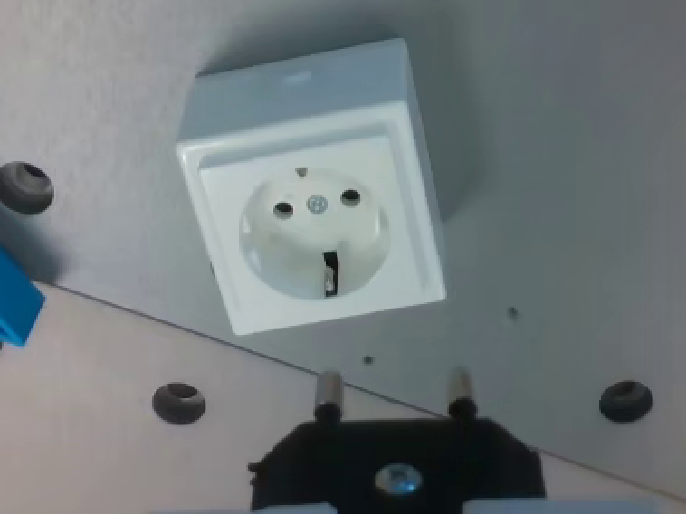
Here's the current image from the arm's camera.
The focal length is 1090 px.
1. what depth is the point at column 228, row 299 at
Somewhere near 302mm.
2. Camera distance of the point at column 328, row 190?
Depth: 298mm.
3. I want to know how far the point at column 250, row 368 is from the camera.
Depth: 368mm.
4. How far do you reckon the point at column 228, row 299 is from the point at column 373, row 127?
Roughly 66mm.
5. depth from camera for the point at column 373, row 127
Its depth is about 275mm.
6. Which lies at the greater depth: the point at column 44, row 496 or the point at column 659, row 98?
The point at column 44, row 496 is deeper.
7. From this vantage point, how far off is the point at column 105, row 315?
About 360mm.
